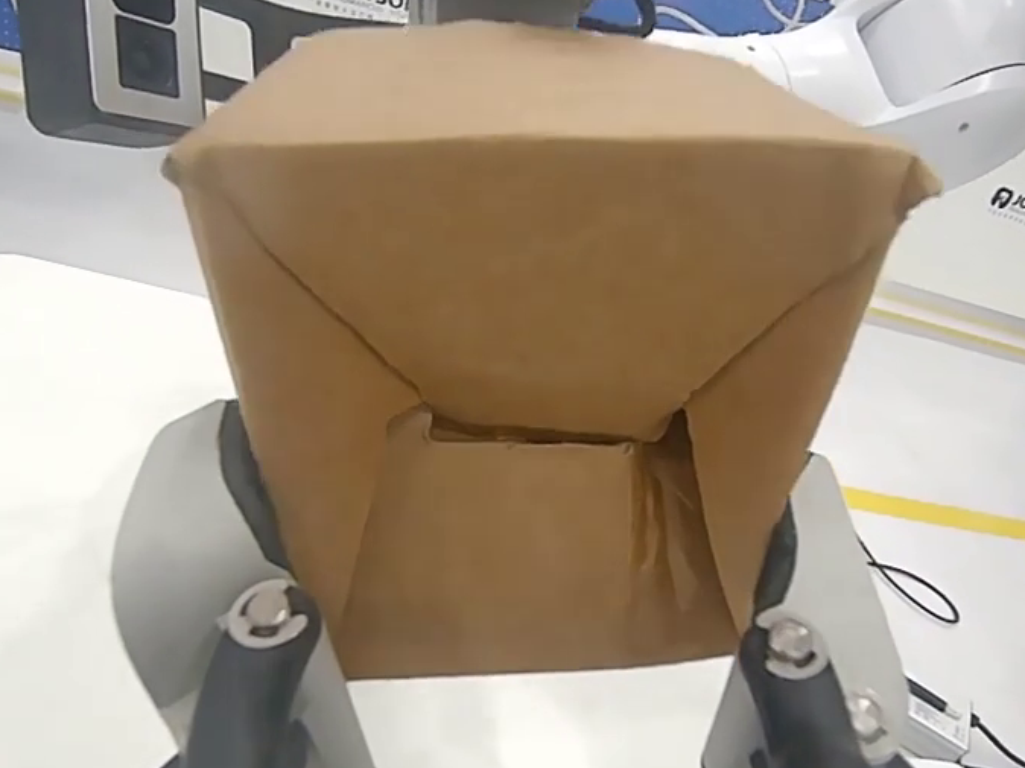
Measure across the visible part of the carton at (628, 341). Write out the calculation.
Actual size ≈ 7.3 cm
Edges: (229, 362), (856, 330)
Size in the image = √((856 - 229)² + (362 - 330)²) = 628 px
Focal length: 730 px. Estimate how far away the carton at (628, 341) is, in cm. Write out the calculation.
Depth = focal length × actual size / size in the image = 730 × 7.3 / 628 = 8.5 cm
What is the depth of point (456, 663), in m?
0.112
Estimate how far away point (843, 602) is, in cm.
9.9
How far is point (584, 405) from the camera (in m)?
0.093
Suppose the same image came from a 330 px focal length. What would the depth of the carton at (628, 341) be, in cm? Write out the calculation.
Depth = focal length × actual size / size in the image = 330 × 7.3 / 628 = 3.8 cm
